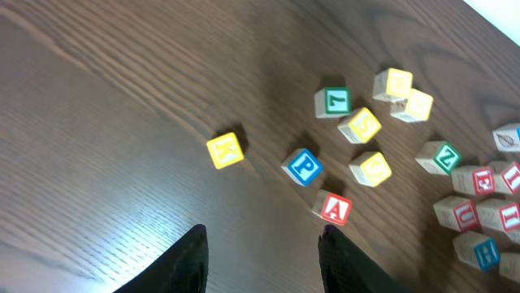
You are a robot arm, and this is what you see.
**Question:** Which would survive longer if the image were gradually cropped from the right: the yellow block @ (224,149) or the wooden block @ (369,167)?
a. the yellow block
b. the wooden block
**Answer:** a

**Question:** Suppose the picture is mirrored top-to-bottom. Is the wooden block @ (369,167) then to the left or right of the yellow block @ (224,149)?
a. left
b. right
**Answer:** b

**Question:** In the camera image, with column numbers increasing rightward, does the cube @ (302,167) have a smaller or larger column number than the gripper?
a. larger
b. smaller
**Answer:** a

